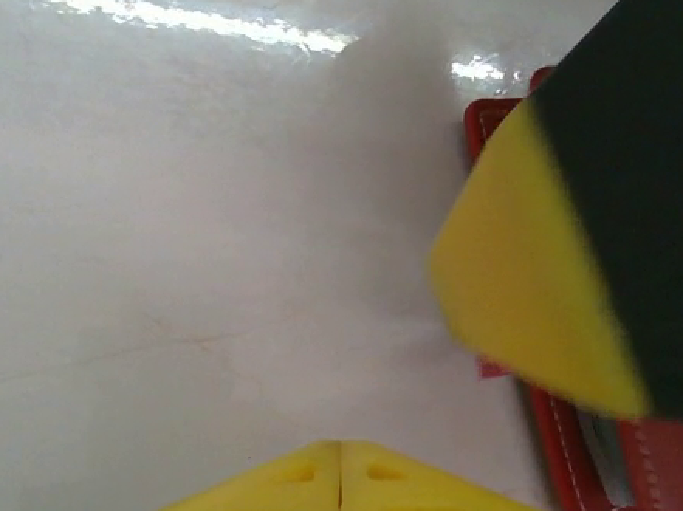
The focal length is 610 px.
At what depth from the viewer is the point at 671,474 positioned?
5.16 inches

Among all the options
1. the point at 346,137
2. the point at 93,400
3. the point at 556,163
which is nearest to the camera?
the point at 556,163

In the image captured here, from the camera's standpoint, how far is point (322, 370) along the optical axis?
132 millimetres

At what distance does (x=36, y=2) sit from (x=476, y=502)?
129mm

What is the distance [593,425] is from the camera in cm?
13.7

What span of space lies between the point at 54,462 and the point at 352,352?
6.3 cm

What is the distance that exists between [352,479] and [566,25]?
0.140 meters

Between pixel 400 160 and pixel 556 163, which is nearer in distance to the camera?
pixel 556 163

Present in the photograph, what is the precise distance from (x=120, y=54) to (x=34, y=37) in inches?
0.69

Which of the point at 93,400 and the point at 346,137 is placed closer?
the point at 93,400

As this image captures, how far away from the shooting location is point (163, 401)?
0.122 meters

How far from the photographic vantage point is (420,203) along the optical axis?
0.473 ft

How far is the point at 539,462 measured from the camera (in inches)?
5.59

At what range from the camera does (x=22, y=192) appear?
12.1cm

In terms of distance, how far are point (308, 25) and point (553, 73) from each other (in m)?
0.094

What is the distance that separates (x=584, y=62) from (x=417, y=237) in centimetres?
8.4

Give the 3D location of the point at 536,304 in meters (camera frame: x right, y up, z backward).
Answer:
(0.022, -0.006, -0.070)

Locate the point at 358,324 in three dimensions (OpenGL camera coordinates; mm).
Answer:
(4, -15, -136)

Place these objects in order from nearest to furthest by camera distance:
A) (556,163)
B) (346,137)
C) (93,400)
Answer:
1. (556,163)
2. (93,400)
3. (346,137)

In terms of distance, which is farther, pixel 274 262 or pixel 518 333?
pixel 274 262

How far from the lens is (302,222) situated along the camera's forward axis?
13.6cm

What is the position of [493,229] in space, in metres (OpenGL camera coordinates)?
(0.018, 0.003, -0.074)

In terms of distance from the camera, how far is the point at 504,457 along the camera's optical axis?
140mm
